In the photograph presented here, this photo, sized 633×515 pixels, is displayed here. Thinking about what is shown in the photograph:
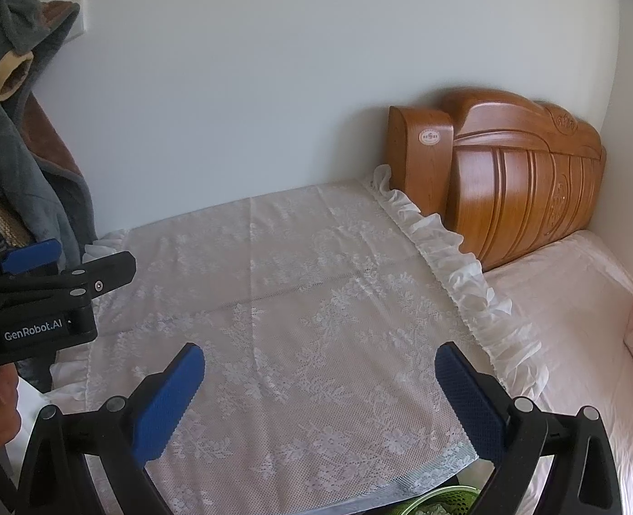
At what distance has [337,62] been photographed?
18.57 inches

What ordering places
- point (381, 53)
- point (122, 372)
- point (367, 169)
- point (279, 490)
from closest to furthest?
point (279, 490)
point (122, 372)
point (381, 53)
point (367, 169)

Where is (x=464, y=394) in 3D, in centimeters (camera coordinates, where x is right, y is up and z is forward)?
(5.3, -4.9, 8.1)

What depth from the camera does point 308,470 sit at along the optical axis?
0.765 ft

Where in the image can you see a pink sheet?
(583, 331)

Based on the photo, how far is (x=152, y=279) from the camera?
428 mm

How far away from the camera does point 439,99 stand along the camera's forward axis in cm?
56.6

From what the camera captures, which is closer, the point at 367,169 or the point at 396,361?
the point at 396,361

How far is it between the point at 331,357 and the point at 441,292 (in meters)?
0.202

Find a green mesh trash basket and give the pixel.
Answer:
(429,509)

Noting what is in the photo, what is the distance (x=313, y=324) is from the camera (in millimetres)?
370

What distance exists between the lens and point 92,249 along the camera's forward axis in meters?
0.461

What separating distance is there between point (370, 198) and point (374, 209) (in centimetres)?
4.4

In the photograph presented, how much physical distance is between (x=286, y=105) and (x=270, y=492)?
625 mm

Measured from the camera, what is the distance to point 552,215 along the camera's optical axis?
30.87 inches

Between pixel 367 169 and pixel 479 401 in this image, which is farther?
pixel 367 169

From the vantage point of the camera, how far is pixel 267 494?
0.211 meters

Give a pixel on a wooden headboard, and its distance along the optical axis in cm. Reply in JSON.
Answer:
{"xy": [515, 186], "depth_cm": 64.1}

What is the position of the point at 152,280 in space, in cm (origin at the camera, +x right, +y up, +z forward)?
(-28.3, -3.9, 42.5)

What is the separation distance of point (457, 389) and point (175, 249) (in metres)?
0.512

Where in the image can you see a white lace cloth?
(301, 331)
